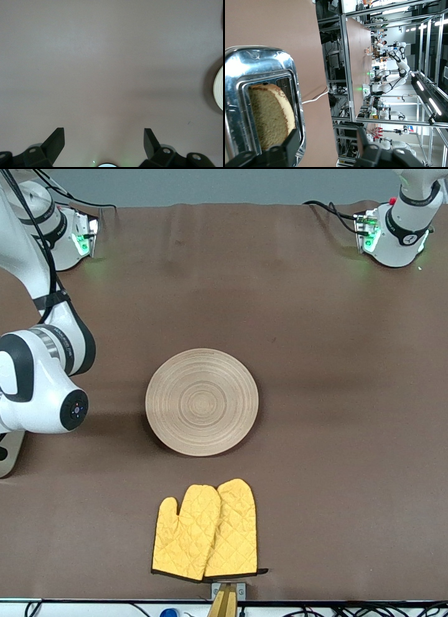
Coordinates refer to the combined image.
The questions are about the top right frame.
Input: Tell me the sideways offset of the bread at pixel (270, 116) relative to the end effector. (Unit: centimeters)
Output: 9 left
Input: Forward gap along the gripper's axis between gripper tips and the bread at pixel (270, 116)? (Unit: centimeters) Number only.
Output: 4
